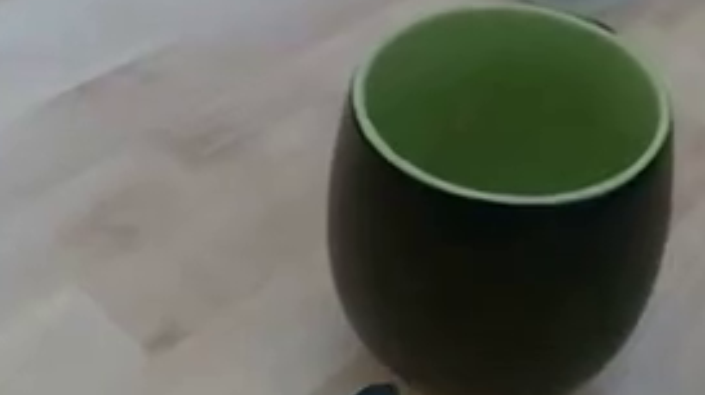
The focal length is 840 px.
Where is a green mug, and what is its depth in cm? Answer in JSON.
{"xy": [504, 145], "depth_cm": 26.9}
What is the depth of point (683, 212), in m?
0.351
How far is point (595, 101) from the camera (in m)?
0.248
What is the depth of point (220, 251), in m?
0.313
